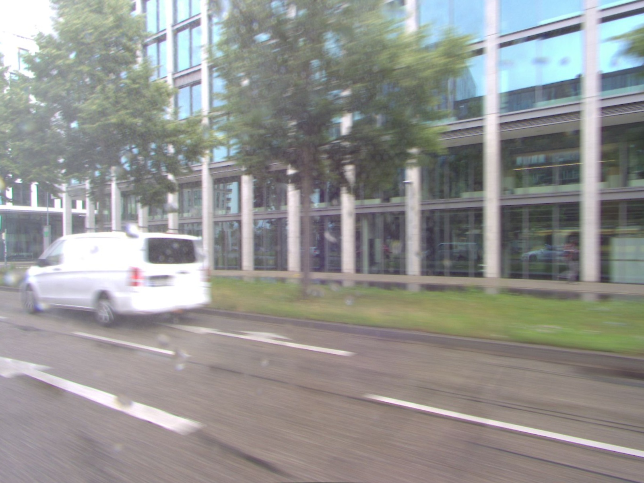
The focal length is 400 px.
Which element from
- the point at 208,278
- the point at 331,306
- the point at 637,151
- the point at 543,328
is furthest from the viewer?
the point at 637,151

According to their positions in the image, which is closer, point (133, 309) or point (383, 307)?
point (133, 309)

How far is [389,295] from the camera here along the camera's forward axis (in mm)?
11548

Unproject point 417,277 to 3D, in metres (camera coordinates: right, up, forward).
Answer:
(4.61, -1.67, 19.17)

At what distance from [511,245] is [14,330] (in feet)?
64.0

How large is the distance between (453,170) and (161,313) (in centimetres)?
2844

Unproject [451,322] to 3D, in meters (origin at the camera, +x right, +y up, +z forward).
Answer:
(2.46, -1.49, 7.51)

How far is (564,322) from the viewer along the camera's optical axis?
7.99 m

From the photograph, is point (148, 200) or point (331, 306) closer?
point (331, 306)

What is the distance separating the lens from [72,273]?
8410mm

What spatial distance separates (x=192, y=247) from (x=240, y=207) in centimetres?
2364

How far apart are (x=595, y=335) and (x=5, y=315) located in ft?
39.2

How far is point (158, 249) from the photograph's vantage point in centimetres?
723

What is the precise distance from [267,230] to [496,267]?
15234 mm

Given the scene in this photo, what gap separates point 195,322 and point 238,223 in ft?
76.4

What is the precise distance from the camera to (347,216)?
22.1 metres

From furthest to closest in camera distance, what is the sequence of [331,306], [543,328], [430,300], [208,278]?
[430,300]
[331,306]
[208,278]
[543,328]

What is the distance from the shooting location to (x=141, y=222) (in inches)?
1253

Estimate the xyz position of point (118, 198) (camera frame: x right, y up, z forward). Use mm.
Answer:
(-17551, 3591, 33888)

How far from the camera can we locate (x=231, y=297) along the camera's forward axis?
10657 mm

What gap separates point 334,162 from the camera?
11420mm

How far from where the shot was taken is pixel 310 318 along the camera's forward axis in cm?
831

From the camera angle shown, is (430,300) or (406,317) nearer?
(406,317)
